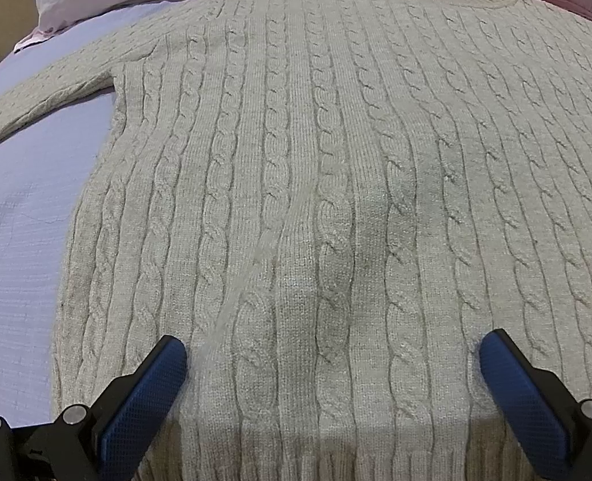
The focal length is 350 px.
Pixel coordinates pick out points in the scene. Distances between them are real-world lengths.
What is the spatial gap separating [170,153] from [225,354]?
0.098 meters

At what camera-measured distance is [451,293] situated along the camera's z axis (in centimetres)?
11.3

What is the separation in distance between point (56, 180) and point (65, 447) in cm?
16.5

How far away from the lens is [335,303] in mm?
114

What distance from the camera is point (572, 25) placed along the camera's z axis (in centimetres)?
20.8

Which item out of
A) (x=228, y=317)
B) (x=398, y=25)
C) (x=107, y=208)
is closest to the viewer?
(x=228, y=317)

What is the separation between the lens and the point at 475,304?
10.9 centimetres

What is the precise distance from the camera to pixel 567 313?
0.101 metres

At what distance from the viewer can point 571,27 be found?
0.207m

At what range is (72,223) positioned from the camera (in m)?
0.140

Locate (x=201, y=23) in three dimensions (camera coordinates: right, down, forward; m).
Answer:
(-0.075, -0.162, 0.223)

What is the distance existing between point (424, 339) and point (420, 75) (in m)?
0.143

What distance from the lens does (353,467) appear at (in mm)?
91

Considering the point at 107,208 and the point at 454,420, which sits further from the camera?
the point at 107,208

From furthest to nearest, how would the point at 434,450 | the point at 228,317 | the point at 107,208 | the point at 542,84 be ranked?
the point at 542,84, the point at 107,208, the point at 228,317, the point at 434,450

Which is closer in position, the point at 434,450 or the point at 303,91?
the point at 434,450

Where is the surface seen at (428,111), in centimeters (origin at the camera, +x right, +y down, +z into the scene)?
(6.3, -6.3, 15.5)

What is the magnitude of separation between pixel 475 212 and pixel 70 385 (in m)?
0.174

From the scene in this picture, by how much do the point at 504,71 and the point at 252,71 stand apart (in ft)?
0.503

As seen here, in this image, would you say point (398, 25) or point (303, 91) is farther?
point (398, 25)

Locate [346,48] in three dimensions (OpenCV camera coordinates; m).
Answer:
(0.028, -0.117, 0.191)

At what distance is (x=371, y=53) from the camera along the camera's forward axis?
0.186 metres

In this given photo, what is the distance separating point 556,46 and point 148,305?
31.9 centimetres
